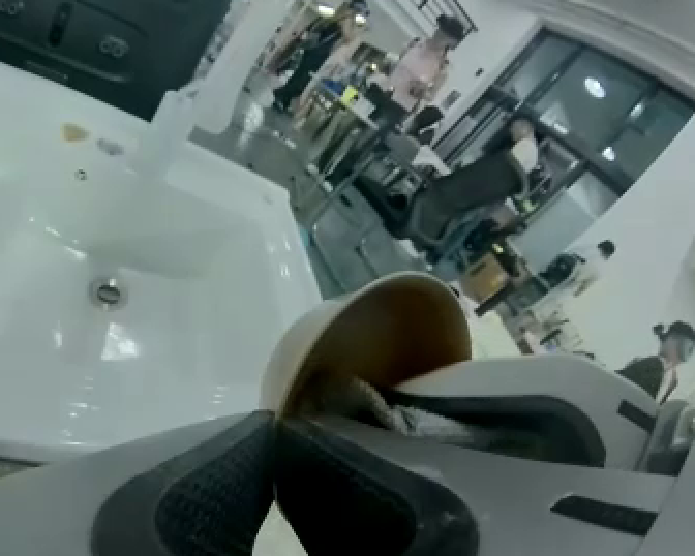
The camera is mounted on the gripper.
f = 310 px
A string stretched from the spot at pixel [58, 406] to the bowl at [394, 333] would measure 15 inches.
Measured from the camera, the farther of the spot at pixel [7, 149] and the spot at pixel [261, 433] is the spot at pixel [7, 149].
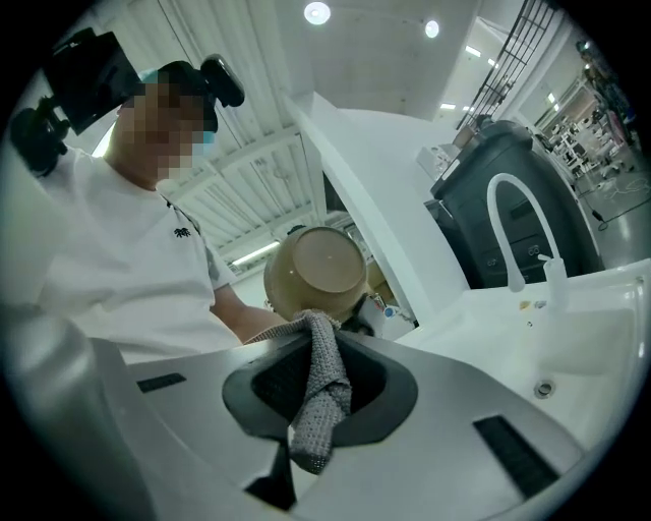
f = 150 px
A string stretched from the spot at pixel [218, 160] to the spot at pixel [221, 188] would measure 16 inches.
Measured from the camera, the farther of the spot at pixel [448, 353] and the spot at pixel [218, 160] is the spot at pixel [218, 160].
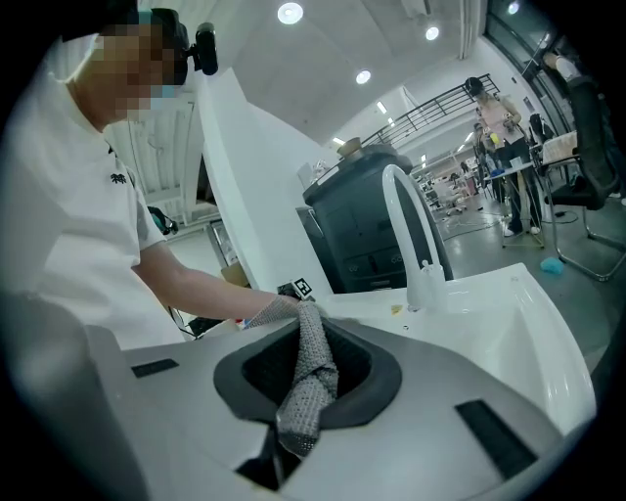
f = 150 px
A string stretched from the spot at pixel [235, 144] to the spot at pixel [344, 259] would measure 30 inches.
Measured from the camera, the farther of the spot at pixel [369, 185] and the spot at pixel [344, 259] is the spot at pixel [344, 259].
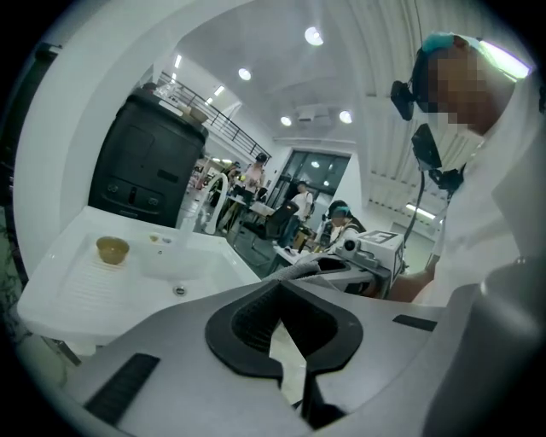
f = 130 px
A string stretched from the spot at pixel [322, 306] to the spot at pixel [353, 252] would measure 6 inches.
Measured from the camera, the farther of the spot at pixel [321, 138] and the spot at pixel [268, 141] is the spot at pixel [268, 141].
